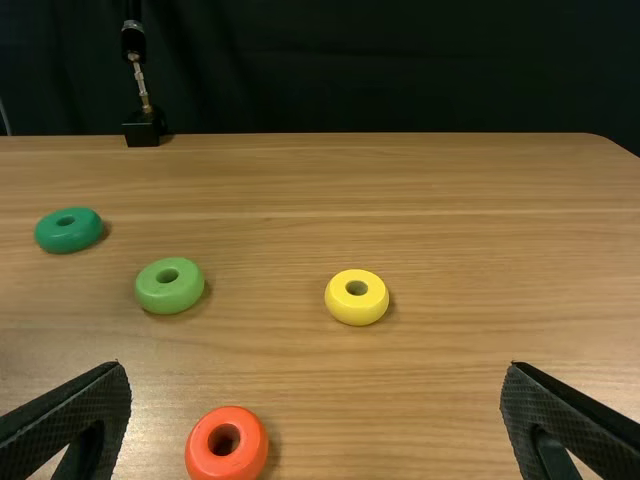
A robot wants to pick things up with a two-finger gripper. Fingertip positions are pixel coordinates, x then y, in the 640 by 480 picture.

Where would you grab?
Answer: [[124, 306], [216, 278]]

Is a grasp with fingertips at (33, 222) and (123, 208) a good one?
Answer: No

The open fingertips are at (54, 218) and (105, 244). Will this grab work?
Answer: Yes

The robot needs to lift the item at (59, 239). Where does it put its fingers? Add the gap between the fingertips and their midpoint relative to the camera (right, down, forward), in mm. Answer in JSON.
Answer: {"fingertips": [[25, 250], [113, 221]], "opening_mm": 79, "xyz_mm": [-238, -7, 379]}

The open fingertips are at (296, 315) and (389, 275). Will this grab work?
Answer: Yes

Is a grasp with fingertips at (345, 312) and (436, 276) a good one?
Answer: No

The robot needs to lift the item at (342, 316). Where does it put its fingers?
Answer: [[312, 299], [400, 309]]

